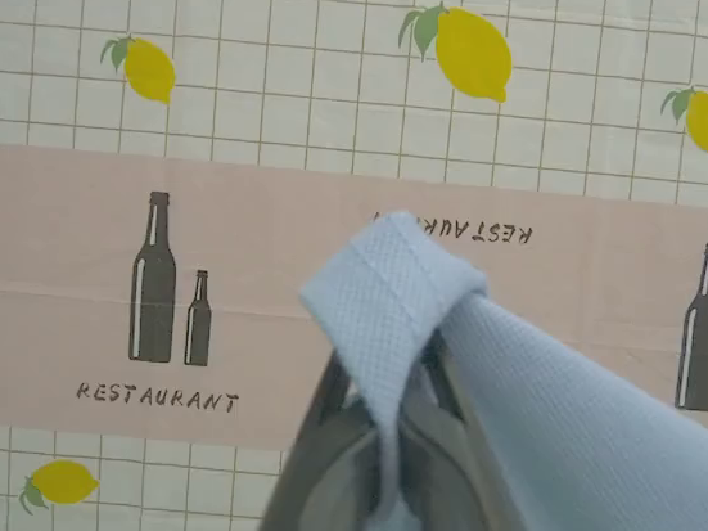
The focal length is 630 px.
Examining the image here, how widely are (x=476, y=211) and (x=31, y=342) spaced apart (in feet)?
1.615

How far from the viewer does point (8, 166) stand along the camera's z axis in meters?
0.661

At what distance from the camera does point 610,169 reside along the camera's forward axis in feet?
2.119

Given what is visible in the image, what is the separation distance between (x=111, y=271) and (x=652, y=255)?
0.568 metres

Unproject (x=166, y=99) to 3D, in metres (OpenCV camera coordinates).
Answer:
(-0.194, -0.172, 0.652)

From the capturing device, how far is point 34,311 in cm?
66.7

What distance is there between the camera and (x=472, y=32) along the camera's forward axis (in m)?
0.644

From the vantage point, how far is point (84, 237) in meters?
0.662

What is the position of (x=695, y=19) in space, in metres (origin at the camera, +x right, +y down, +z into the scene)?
(0.354, -0.255, 0.641)

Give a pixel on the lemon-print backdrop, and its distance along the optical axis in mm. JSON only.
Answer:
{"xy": [186, 35], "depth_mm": 648}

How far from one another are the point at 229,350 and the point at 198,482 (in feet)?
0.487

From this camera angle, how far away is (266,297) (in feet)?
2.159

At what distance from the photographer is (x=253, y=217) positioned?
65.5 centimetres

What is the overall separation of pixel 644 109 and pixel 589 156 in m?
0.075

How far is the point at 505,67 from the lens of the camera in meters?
0.645
